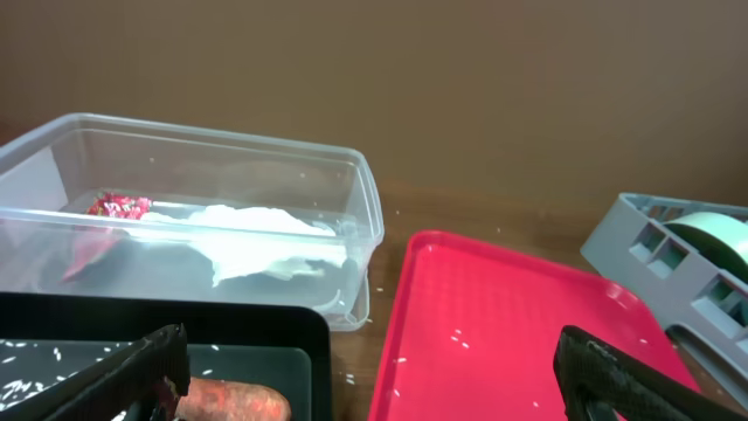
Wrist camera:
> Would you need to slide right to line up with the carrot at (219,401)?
No.
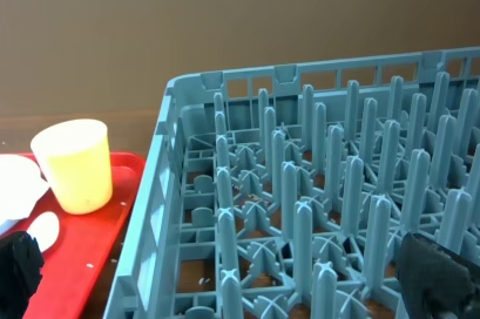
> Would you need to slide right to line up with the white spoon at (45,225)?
No.
